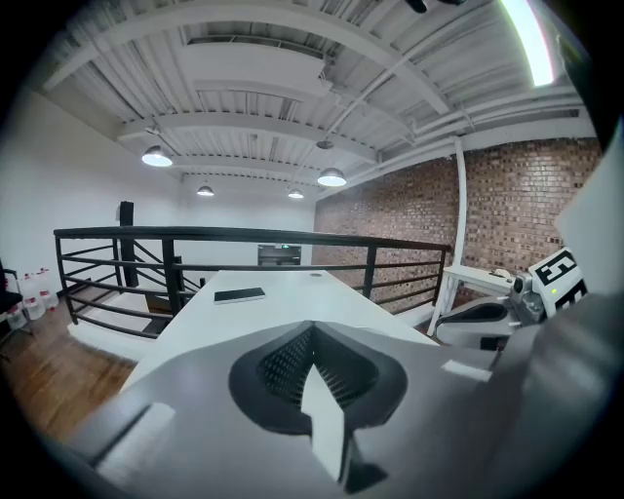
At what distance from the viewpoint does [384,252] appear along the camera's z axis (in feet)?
9.549

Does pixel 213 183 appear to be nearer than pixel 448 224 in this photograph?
No

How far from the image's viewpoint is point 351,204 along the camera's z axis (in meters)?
4.014

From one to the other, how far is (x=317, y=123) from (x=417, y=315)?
11.349ft

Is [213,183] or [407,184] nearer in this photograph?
[407,184]

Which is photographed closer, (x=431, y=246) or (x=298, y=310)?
(x=298, y=310)

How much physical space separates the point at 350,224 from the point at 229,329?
13.354 feet

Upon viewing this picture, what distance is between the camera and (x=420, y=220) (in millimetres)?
2150

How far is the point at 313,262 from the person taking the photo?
21.776ft

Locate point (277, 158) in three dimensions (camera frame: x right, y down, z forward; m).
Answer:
(-0.982, -2.621, 3.813)

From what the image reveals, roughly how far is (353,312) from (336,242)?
61.4cm

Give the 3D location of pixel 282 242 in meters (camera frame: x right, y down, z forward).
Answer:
(-0.172, -0.039, 0.859)

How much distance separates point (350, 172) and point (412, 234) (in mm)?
2651

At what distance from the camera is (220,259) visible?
4986 mm

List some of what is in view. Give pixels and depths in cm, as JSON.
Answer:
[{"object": "phone", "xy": [241, 293], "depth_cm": 45.8}]

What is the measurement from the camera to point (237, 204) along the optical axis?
17.257ft

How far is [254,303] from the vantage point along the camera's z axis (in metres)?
0.422

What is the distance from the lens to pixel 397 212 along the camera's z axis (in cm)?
260.6
